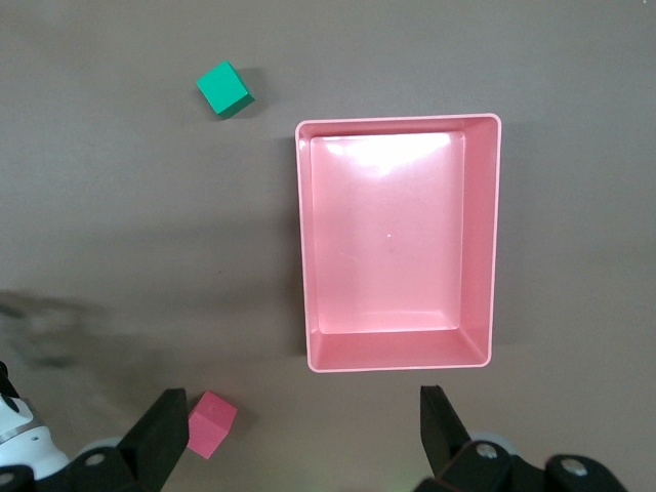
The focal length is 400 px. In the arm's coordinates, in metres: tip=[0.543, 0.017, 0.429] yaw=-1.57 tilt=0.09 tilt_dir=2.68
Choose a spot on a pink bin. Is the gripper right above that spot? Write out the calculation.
Pink bin: pixel (400, 122)
Going straight down, the gripper lands at: (331, 232)
Gap right in the picture ≈ 0.087 m
Gap up in the picture ≈ 0.145 m
Picture right, in the arm's axes = (cos(yaw), sin(yaw)) = (cos(-1.57), sin(-1.57)) = (0.001, -1.000)
Picture up, in the arm's axes = (-sin(yaw), cos(yaw)) = (1.000, 0.001)
Move = gap right × picture right + gap up × picture up = 0.087 × (0.001, -1.000) + 0.145 × (1.000, 0.001) = (0.145, -0.087) m
New position = tip + move = (0.543, 0.017) + (0.145, -0.087) = (0.688, -0.070) m
Length of the move = √(0.145² + (-0.087)²) = 0.169 m
Lined up (within 0.02 m)? 0.169 ≥ 0.02, so no
